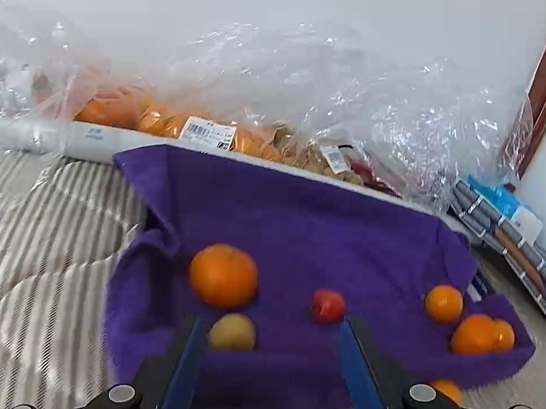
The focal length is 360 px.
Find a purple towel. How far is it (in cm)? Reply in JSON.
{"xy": [311, 234], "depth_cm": 32.1}
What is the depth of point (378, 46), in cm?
45.8
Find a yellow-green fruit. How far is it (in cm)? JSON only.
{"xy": [234, 333], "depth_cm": 17.8}
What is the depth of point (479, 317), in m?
0.243
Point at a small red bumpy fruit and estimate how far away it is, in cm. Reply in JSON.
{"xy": [327, 307], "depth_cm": 22.6}
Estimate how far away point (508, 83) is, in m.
0.554
